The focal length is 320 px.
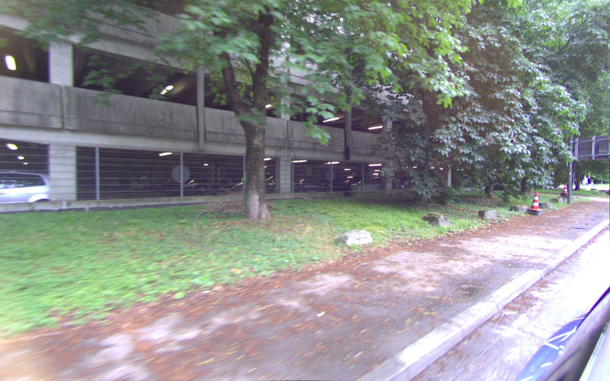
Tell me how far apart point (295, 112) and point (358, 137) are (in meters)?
12.7

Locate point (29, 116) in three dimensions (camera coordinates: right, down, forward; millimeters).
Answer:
(-7235, -1804, 8412)

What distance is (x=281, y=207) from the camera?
9.17 meters

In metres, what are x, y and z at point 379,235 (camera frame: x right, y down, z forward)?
(1.81, 1.07, 7.24)

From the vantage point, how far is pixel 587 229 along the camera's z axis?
9301mm

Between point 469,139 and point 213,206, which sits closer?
point 213,206

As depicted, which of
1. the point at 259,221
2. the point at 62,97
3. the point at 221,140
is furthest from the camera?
the point at 221,140

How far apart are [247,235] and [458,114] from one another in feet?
24.4

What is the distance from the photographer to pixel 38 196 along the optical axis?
30.6 feet

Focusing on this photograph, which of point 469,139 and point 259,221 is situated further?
point 469,139

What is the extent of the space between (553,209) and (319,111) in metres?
16.2

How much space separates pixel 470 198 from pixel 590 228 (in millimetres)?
7813

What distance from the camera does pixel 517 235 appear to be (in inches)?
322

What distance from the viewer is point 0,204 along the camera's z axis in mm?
8046

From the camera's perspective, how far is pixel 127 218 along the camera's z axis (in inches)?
290

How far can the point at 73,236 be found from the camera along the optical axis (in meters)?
5.46

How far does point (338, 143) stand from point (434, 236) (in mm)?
9091

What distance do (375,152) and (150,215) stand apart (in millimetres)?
13194

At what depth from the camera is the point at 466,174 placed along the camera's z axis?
40.2 feet

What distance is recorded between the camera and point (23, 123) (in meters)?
8.31

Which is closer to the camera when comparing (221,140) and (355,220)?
(355,220)

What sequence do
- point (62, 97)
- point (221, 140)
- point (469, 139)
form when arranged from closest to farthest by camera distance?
point (62, 97)
point (469, 139)
point (221, 140)

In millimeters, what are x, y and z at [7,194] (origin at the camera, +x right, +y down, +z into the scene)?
(-8245, 204, 8861)
